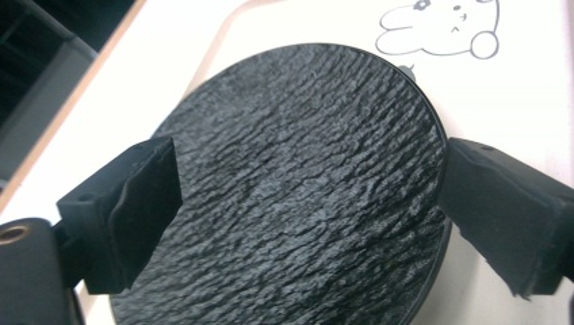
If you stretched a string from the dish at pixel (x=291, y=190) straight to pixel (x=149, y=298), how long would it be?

10.3cm

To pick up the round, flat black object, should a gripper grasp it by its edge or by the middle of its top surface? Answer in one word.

Edge

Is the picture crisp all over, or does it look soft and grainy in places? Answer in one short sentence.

The picture looks somewhat soft and grainy, especially in the dark corner at the upper left.

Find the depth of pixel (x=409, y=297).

11.2cm

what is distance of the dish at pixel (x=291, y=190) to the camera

16.9cm

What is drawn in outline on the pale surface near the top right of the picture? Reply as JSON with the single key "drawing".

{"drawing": "a cartoon animal, like a bunny"}

